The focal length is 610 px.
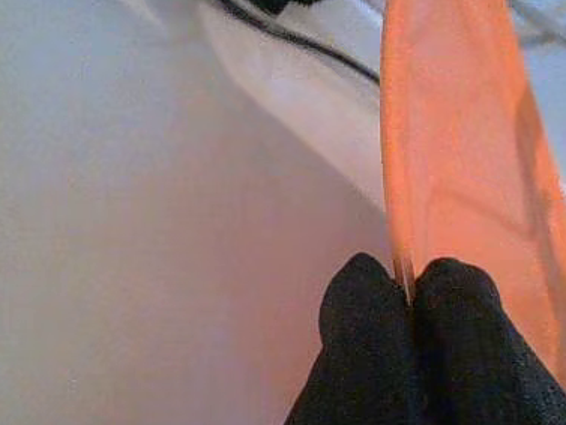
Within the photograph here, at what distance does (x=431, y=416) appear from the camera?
0.215ft

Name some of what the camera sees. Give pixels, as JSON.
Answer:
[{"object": "plate", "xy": [463, 156]}]

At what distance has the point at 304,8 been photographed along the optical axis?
396 mm

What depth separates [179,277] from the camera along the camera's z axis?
0.184m

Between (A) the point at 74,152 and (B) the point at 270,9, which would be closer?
(A) the point at 74,152

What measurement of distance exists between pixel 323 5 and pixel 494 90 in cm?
21.8

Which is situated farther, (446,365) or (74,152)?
(74,152)

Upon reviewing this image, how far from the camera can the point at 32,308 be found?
14.9 cm

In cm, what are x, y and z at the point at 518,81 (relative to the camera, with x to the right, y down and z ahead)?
(8.8, -4.9, 21.9)

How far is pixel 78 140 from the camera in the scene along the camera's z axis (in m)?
0.198

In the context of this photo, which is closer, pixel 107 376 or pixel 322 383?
pixel 322 383

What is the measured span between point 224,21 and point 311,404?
289 millimetres

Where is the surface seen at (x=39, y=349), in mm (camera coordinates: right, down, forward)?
(-55, 31, 143)

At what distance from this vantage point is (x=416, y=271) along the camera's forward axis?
0.097 metres

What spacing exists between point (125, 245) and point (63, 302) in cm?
2.9

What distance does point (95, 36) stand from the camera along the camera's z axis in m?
0.243

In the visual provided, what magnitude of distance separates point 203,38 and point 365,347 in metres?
0.256

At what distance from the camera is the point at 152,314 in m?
0.168
